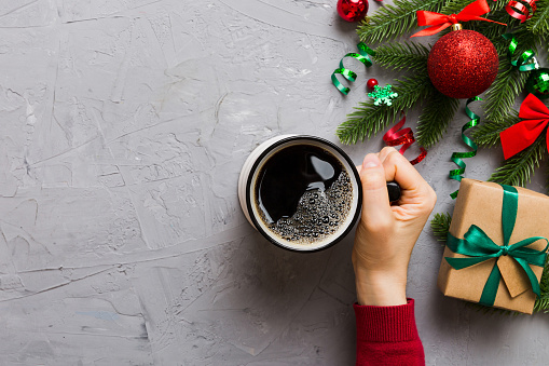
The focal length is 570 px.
- Would the red glitter christmas ball at (x=463, y=64) go between two walls 1 in apart?
= Nope
- Guess the length of the green curled ribbon at (x=468, y=143). In inches, please.
= 3.8
- Find the depth of the green curled ribbon at (x=468, y=143). In inches, please.
= 20.3
- Would the white coffee mug go between two walls 7 in apart?
= Yep
- Tell me the distance from the camera to the red glitter christmas ball at (x=463, y=64). In inches, please.
= 17.6
- From where this photo was taken, how far away is the white coffee mug? In inches, please.
= 17.4
- the green curled ribbon at (x=468, y=143), width
In inches, please.
= 0.9
